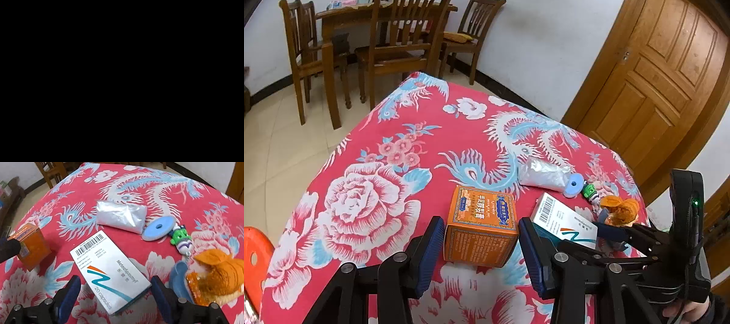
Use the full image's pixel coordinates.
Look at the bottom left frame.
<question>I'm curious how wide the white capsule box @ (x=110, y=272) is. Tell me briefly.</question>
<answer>roughly 0.049 meters</answer>
